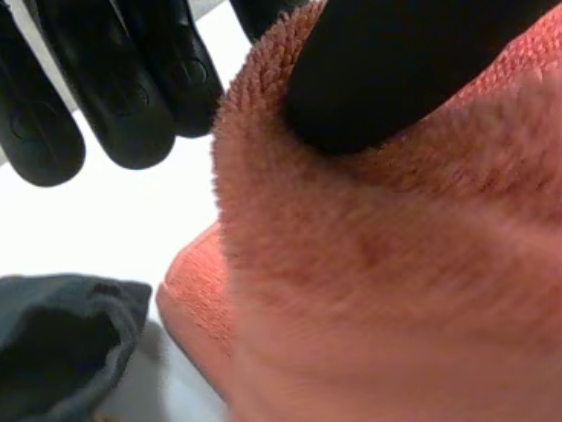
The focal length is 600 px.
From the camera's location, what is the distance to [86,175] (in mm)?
521

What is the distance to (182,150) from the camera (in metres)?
0.48

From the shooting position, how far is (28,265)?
437 mm

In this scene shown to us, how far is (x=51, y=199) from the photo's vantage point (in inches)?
20.14

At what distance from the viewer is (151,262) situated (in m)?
0.38

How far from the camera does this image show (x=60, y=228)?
18.18 inches

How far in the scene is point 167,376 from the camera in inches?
11.86

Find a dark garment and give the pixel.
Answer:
(9, 383)

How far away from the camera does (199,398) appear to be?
0.29 meters
